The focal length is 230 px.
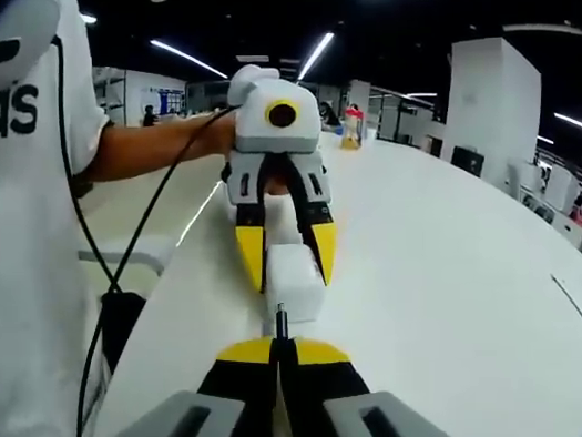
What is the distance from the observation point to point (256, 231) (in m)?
0.18

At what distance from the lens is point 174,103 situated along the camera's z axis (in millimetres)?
5895

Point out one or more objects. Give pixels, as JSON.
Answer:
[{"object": "black cable", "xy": [126, 255]}]

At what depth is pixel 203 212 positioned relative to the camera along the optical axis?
29.9cm

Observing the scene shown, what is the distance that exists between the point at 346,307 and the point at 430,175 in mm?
728

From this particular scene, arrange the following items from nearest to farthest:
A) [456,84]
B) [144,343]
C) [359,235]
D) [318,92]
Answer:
[144,343]
[359,235]
[456,84]
[318,92]

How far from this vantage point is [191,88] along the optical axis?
5764 millimetres

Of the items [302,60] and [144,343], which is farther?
[302,60]

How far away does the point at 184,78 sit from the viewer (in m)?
5.64

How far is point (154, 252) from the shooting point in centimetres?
33.2

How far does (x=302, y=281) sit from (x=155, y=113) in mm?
7022

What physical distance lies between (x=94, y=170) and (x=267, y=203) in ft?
0.91

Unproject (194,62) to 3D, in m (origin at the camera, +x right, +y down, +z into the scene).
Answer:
(-2.470, -4.195, 4.787)

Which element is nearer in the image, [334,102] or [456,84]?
[456,84]

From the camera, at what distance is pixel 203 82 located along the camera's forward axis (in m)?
5.70

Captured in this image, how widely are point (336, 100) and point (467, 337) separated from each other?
22.728 ft

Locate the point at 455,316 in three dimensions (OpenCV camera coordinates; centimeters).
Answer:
(14.8, 8.3, 15.6)

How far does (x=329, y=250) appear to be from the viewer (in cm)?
18.2
